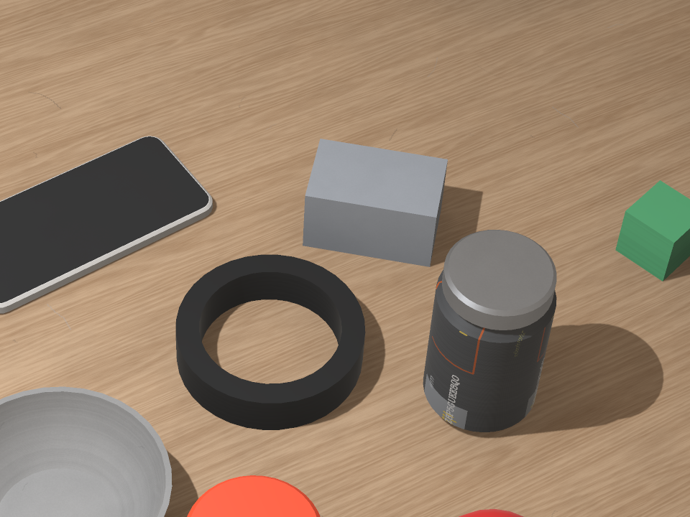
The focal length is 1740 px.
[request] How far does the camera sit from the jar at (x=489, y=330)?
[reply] Depth: 85.5cm.
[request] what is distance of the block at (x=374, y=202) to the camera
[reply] Somewhere near 96.6cm.
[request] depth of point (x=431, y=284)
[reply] The depth is 98.5cm.
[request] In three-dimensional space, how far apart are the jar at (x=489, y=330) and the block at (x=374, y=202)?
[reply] About 14.1cm apart.
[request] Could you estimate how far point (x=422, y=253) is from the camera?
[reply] Close to 98.5cm.
